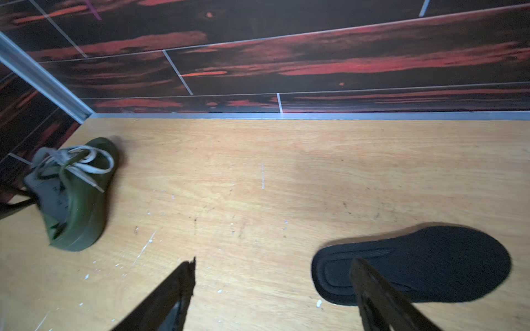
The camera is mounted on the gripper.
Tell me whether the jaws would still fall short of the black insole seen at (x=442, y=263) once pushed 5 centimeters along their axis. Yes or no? yes
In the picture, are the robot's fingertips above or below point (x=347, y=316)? The robot's fingertips appear above point (x=347, y=316) in the picture.
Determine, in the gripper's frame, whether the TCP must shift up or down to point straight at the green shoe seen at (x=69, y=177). In the gripper's own frame, the vertical direction toward the green shoe seen at (x=69, y=177) is down.
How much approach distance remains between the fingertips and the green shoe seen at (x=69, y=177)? That'd be 23.4 centimeters.
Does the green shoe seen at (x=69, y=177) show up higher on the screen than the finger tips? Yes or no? Yes.
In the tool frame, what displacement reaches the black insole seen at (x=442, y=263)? Move the gripper 21.3 centimeters to the right, 11.5 centimeters down and 9.0 centimeters forward.
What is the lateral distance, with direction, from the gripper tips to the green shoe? Roughly 37.4 centimeters to the left.
